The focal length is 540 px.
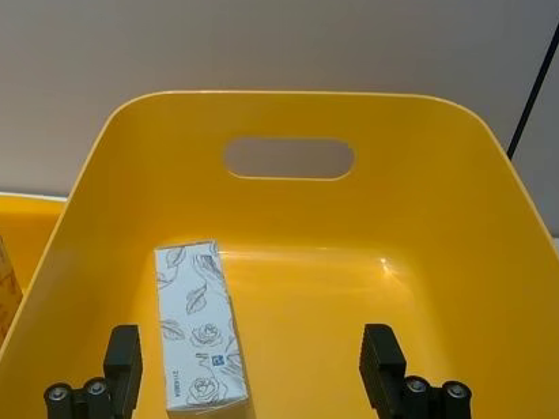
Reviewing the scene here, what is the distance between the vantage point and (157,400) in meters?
0.288

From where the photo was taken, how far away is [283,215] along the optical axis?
363 mm

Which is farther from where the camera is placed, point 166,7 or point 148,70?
point 148,70

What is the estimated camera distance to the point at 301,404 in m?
0.293

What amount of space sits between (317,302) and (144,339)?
11.3cm

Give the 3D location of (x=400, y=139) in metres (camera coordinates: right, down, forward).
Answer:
(0.071, -0.041, 0.329)

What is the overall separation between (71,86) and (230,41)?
0.380 feet

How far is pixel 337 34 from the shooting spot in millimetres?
320

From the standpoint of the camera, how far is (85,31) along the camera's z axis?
1.075ft

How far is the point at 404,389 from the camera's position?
152 mm

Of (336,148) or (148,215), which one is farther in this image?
(336,148)

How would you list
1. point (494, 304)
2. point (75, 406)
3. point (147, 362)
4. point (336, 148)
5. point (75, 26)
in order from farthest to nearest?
point (336, 148), point (75, 26), point (147, 362), point (494, 304), point (75, 406)

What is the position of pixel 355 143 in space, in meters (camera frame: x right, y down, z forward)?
(0.045, -0.039, 0.329)

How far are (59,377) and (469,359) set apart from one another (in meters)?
0.205

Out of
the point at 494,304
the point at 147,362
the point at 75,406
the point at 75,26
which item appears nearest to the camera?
the point at 75,406

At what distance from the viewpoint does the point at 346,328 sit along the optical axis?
334mm

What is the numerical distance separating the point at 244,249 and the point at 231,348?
0.465ft

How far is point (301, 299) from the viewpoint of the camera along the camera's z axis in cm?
35.0

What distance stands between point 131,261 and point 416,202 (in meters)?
0.183

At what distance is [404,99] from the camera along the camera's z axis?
31.4 centimetres

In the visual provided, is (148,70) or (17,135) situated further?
(17,135)

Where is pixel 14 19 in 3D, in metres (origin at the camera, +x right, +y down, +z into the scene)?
(-0.167, -0.120, 0.325)

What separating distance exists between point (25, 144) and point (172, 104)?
152 millimetres
